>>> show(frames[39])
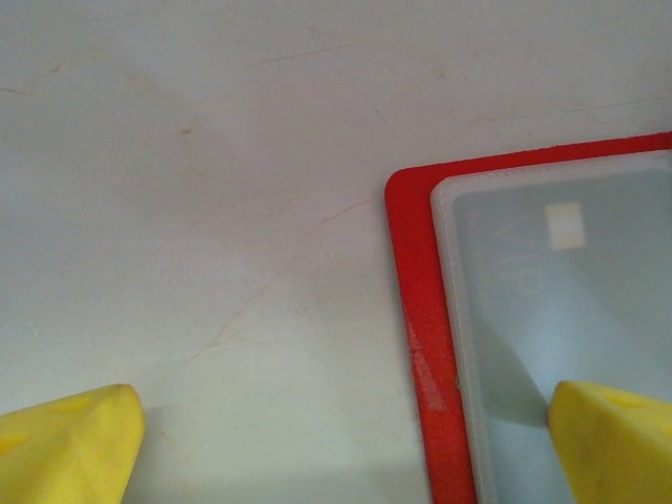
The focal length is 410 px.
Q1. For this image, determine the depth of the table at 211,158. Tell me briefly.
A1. Looks like 0.112 m.

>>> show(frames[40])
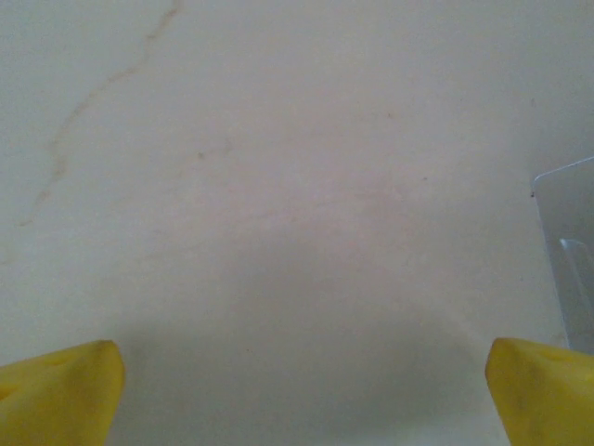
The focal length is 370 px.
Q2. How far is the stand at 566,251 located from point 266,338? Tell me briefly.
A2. Estimated: 0.103 m.

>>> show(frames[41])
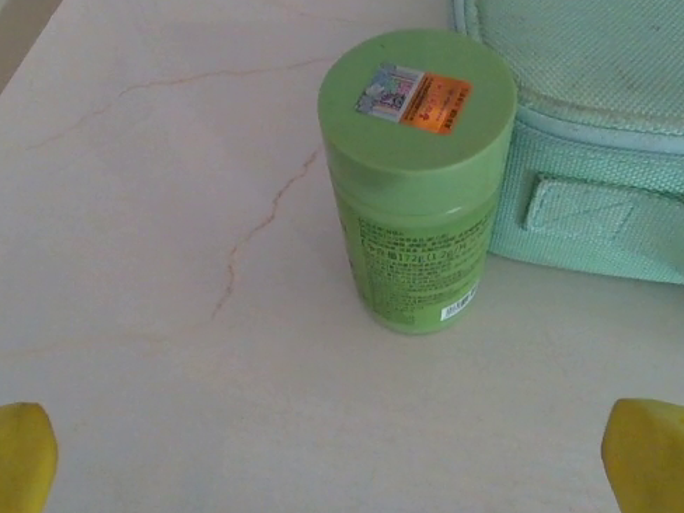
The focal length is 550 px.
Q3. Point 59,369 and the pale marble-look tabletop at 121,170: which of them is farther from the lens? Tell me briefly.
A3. That's the pale marble-look tabletop at 121,170.

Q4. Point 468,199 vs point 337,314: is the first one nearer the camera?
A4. yes

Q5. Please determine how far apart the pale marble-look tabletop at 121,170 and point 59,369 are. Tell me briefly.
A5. Roughly 0.103 m in a straight line.

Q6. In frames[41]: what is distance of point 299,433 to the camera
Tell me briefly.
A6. The camera is 0.206 m from point 299,433.

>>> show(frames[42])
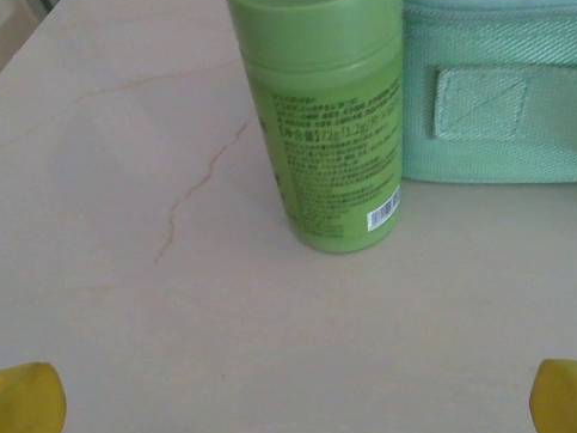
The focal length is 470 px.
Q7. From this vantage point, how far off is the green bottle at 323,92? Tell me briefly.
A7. Its depth is about 0.130 m.

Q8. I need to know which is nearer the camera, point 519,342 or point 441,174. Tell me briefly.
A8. Point 519,342 is closest.

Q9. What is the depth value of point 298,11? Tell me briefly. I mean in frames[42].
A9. Approximately 0.113 m.

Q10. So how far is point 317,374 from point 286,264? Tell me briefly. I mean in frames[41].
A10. It's about 0.051 m.

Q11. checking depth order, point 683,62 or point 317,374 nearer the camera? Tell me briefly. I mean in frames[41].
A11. Point 683,62 is nearer the lens.

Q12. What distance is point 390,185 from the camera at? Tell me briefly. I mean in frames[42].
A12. Looks like 0.171 m.

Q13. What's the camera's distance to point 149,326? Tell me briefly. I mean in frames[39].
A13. I'd say 0.107 m.

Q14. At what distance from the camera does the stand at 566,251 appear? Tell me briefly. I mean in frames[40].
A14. Close to 0.121 m.

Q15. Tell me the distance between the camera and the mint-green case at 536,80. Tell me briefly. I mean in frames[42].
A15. Approximately 0.153 m.

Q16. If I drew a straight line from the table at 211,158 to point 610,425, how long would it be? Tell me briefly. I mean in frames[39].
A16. My estimate is 0.107 m.

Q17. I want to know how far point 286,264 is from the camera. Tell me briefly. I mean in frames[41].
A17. 0.239 m.

